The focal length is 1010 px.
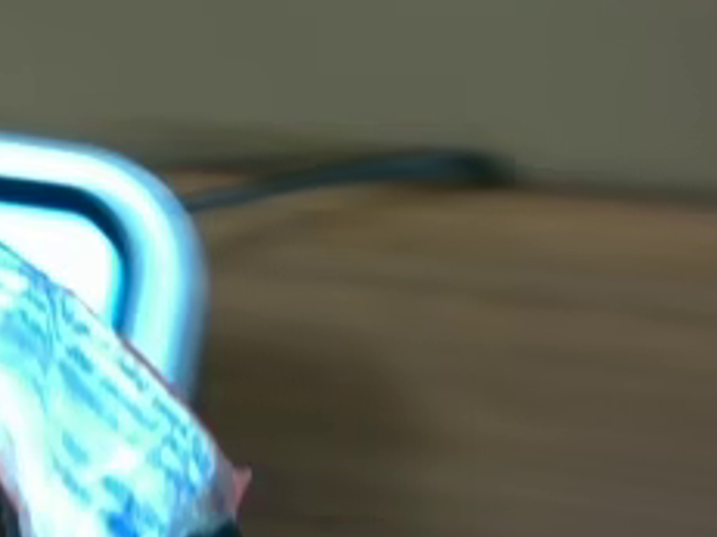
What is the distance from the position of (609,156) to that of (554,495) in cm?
9.5

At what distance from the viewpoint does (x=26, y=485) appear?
8.0 cm

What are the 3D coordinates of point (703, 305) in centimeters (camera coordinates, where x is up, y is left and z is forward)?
(-0.9, -8.6, 29.3)

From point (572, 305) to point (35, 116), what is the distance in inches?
6.14

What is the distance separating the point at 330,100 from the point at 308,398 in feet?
0.26

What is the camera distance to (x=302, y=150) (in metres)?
0.29

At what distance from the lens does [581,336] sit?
0.28 m

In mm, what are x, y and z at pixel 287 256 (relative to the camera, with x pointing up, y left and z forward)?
(4, 21, 286)

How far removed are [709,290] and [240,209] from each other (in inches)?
4.92

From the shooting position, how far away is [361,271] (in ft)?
0.94

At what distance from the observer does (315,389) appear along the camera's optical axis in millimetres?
266

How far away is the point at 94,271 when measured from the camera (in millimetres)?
178

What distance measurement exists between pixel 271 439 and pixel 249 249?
0.06m

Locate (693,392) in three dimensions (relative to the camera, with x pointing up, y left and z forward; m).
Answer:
(-0.030, -0.080, 0.279)

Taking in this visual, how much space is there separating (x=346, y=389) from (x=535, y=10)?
103 mm

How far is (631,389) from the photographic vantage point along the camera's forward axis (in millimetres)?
277

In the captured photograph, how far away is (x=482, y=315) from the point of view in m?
0.28

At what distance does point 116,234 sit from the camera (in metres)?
0.18
